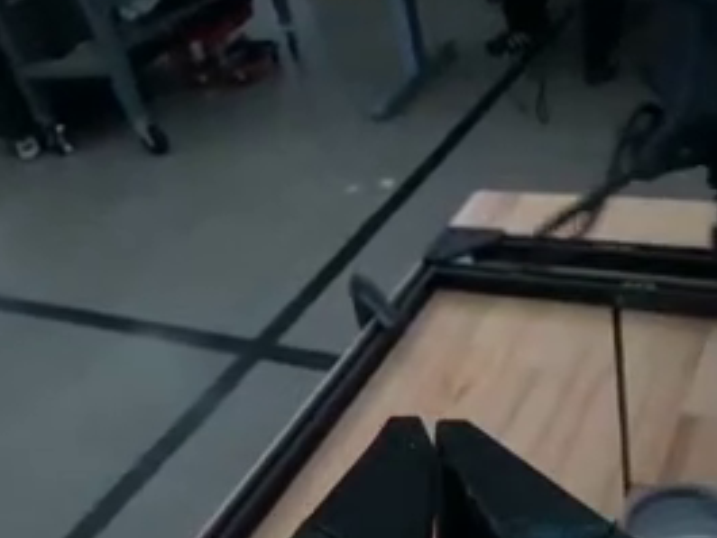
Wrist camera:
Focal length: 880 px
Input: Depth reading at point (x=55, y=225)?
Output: Depth: 12.0 feet.
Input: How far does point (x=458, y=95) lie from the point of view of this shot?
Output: Maybe 12.8 feet.
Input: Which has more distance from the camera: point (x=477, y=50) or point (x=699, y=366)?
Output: My answer is point (x=477, y=50).
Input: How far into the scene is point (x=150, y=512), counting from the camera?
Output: Somewhere near 6.7 feet.
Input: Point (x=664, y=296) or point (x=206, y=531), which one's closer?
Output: Point (x=206, y=531) is nearer.
